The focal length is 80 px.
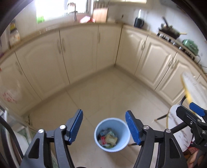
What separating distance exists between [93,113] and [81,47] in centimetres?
70.4

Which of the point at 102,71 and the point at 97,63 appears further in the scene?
the point at 102,71

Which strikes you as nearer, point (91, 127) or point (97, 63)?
point (91, 127)

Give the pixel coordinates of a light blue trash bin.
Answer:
(120, 146)

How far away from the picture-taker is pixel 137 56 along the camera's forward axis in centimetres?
105.7

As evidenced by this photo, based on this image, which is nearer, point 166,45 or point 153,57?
point 166,45

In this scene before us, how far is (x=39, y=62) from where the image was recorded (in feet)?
1.63

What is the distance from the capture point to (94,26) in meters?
0.62

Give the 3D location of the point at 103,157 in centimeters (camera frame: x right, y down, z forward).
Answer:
(0.6, 59.9, 57.7)

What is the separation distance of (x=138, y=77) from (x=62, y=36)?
1197mm

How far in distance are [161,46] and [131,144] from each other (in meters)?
1.16

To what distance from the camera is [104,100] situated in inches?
40.38

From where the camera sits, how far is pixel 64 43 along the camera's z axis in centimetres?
56.6

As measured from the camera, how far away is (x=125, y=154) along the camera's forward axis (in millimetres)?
599

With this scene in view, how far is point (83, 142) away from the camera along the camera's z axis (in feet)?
2.17

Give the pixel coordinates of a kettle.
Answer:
(139, 23)

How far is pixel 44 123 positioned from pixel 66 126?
0.91 meters

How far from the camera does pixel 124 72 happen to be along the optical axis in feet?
4.66

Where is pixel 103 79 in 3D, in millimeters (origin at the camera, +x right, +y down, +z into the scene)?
(12, -184, 1259)
